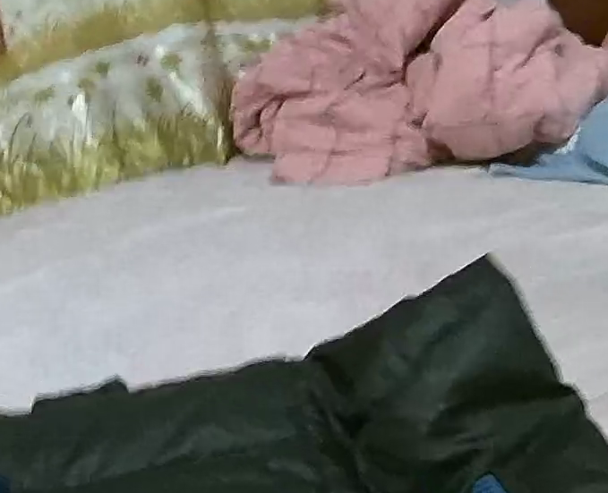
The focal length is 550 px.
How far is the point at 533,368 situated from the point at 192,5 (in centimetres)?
115.0

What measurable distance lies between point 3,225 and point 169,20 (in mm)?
560

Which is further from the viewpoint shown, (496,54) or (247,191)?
(247,191)

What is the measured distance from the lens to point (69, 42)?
1099 millimetres

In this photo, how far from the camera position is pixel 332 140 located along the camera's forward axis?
943 mm

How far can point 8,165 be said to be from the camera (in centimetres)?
116.4

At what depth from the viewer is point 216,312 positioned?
446 millimetres

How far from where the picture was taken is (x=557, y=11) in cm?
116.1

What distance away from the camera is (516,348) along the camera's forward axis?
16.3 centimetres

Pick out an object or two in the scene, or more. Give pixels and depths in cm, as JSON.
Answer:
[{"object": "bed sheet", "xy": [154, 265], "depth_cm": 60.4}]

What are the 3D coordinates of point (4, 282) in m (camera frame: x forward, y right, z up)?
(0.648, -0.391, -0.040)

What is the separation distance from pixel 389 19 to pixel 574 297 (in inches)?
26.87

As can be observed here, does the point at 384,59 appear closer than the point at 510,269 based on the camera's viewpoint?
No

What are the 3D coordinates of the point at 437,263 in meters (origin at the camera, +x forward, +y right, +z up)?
(0.474, 0.117, -0.013)

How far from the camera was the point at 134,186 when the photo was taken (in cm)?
114.7

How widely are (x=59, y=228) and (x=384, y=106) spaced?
599 mm

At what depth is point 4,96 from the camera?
3.693ft

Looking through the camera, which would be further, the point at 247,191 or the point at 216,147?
the point at 216,147
